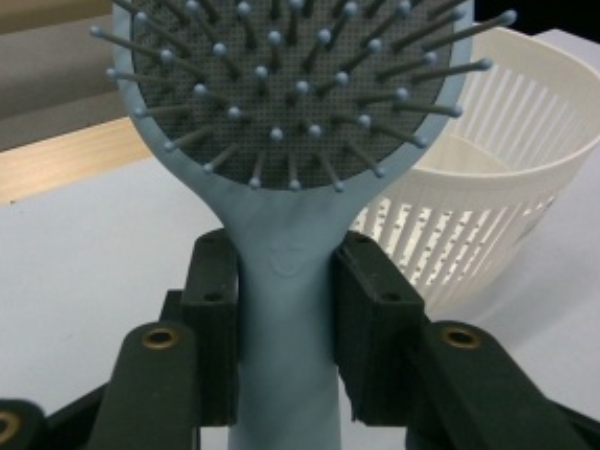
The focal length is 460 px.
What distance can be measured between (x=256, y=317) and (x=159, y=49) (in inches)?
2.18

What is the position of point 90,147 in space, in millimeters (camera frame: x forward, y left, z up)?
(371, 179, 66)

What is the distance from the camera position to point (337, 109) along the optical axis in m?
0.09

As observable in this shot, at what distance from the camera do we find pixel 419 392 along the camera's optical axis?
75 mm

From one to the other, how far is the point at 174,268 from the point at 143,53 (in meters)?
0.20

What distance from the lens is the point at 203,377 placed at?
7.6 cm

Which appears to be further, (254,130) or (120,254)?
(120,254)

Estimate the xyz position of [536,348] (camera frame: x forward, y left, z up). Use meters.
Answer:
(0.254, -0.124, -0.065)

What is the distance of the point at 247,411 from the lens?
95 mm

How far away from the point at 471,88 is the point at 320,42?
24.8 centimetres

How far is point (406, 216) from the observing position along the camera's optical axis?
0.19 metres

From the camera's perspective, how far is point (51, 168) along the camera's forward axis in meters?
0.34

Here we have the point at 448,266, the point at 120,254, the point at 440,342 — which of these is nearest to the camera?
the point at 440,342

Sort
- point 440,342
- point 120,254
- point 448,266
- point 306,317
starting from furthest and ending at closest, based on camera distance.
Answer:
point 120,254, point 448,266, point 306,317, point 440,342

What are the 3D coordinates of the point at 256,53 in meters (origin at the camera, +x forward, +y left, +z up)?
(0.081, 0.008, 0.031)

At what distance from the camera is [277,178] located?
8.7 centimetres

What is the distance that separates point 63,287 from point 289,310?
199 mm

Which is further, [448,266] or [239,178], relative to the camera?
[448,266]

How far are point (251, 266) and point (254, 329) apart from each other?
0.043 feet

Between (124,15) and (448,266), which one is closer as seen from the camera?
(124,15)

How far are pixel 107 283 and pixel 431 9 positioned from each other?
223mm

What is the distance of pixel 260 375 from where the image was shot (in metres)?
0.09

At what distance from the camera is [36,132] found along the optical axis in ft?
4.86
